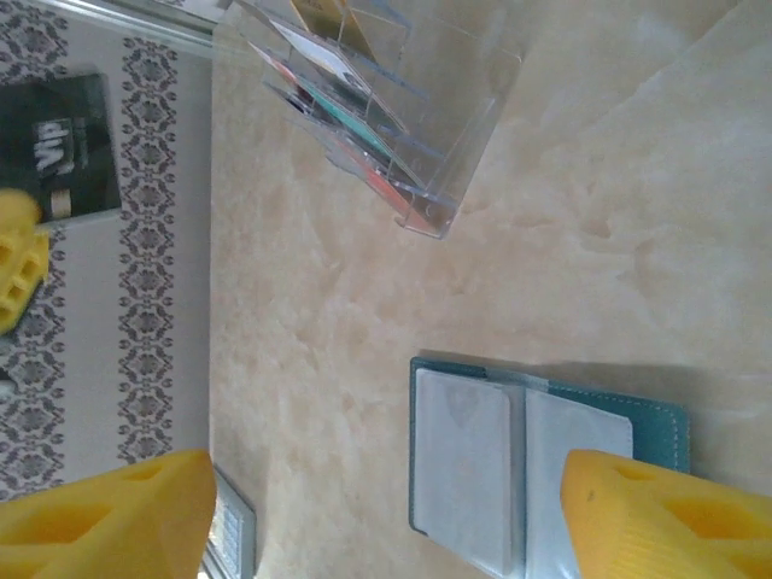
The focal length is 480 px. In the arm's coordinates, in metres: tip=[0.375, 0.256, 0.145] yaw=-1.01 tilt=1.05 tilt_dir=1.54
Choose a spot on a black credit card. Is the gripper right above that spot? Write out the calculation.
Black credit card: pixel (66, 145)
Spot straight below the gripper: (682, 404)
Error right in the image: about -0.187 m
Error up in the image: about 0.113 m
Image right, in the arm's axes = (cos(yaw), sin(yaw)) = (cos(-1.01), sin(-1.01)) = (0.532, -0.847)
Image up, in the arm's axes = (-sin(yaw), cos(yaw)) = (0.847, 0.532)
Move = error right * image right + error up * image up = -0.187 * (0.532, -0.847) + 0.113 * (0.847, 0.532) = (-0.004, 0.219) m
Target = tip + move = (0.375, 0.256) + (-0.004, 0.219) = (0.371, 0.475) m
Length of the move = sqrt((-0.004)^2 + 0.219^2) = 0.219 m
Lined up (within 0.02 m)? 0.219 >= 0.02, so no
